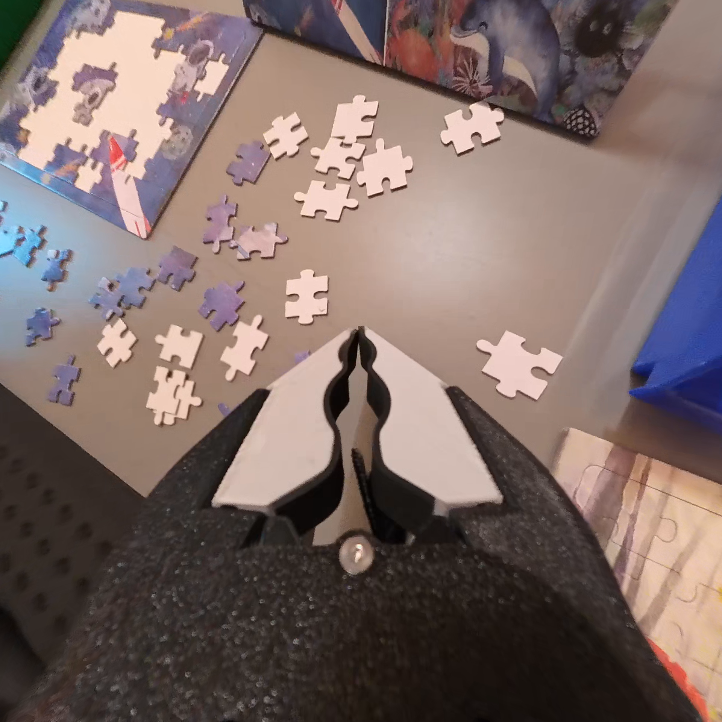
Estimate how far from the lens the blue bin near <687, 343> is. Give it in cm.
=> 11.5 centimeters
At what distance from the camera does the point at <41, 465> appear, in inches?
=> 8.8 inches
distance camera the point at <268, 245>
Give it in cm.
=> 22.5 centimeters
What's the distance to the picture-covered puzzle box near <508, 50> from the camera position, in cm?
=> 17.3 centimeters
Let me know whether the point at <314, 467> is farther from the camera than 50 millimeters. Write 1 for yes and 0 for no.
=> 1
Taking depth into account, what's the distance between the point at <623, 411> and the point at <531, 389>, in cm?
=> 4.3 centimeters
